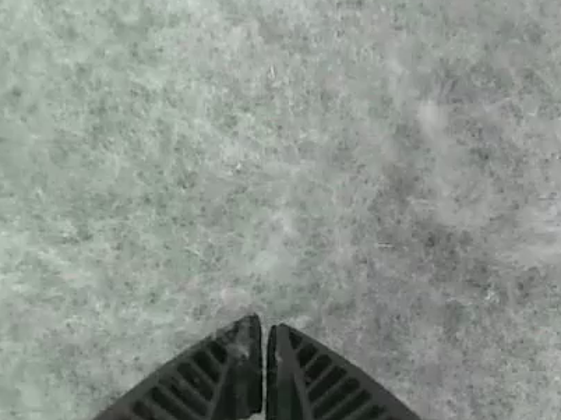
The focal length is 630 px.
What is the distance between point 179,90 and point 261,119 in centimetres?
1.9

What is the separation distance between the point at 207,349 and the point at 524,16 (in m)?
0.119

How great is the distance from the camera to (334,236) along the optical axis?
14.6 cm

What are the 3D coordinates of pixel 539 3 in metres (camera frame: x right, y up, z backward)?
(0.068, 0.054, -0.167)

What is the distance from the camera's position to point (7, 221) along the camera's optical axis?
13.2cm

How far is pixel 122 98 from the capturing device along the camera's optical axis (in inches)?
5.53

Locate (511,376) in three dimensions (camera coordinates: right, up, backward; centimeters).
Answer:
(5.6, -4.0, -15.2)

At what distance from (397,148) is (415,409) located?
62mm

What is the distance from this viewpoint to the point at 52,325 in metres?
0.131

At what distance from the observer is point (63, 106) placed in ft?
0.451

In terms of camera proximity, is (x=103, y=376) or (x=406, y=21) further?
(x=406, y=21)

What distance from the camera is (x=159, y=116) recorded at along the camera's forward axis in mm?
142

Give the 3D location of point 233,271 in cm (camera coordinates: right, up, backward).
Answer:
(-1.0, -1.4, -14.0)

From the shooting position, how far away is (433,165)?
0.154 meters

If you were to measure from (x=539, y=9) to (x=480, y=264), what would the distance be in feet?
0.228

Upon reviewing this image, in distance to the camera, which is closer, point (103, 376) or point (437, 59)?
point (103, 376)

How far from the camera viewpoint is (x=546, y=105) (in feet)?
0.535

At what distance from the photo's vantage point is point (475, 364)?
0.150 m

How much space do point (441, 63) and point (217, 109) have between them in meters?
0.058

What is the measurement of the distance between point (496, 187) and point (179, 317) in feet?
0.273
